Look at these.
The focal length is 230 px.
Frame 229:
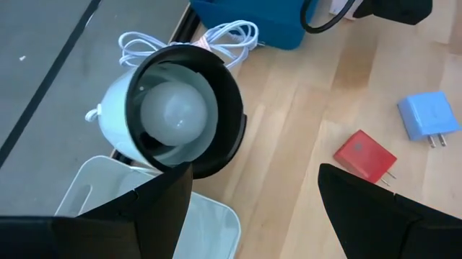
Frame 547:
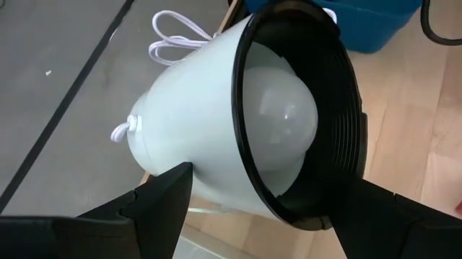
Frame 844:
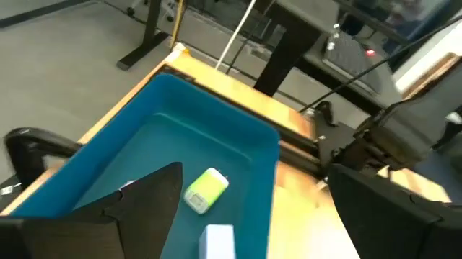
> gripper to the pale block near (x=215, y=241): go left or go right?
left
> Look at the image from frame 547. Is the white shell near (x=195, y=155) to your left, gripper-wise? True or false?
true
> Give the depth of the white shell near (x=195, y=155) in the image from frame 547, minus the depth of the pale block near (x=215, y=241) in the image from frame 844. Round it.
-5in
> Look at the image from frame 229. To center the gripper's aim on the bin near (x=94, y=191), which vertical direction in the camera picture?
down
